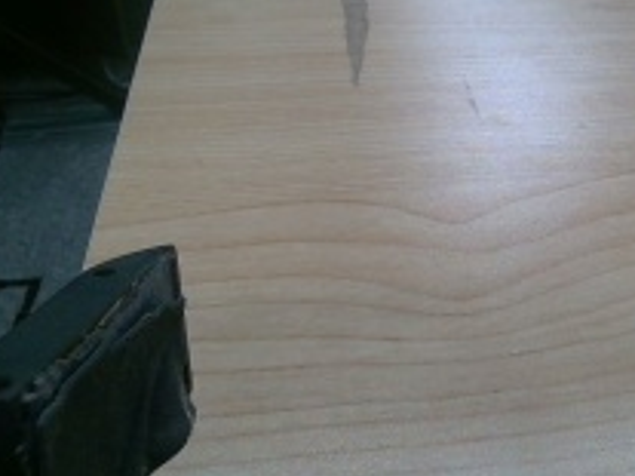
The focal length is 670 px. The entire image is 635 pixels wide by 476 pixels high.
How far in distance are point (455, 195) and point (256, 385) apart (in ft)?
0.240

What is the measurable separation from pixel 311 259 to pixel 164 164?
5.7cm

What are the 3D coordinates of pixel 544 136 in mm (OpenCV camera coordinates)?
(66, -29, 187)

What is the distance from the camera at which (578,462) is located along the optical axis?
117 millimetres

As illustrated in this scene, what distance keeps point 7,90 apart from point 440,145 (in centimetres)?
157.0

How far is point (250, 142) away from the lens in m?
0.196

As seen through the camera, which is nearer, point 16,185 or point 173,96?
point 173,96

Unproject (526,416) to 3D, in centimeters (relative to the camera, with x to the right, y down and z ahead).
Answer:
(4.1, 3.5, 12.5)

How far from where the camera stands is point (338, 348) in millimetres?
142

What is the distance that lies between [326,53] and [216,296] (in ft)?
0.351

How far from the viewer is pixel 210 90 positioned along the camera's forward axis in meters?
0.217

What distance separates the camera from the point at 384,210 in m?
0.171

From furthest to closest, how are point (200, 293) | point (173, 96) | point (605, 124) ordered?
point (173, 96) → point (605, 124) → point (200, 293)

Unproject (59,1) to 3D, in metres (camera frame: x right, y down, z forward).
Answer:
(-0.514, -0.478, 1.447)

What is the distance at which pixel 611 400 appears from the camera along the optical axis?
0.411 ft

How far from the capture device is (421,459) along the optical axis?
0.122 meters

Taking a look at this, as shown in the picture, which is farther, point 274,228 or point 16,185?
point 16,185

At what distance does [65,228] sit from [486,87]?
1.309 metres

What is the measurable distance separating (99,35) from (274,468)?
1531 mm

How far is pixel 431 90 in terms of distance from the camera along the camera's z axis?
0.207 m

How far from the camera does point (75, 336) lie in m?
0.073

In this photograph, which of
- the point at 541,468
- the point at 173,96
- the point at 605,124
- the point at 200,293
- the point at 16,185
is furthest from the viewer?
the point at 16,185
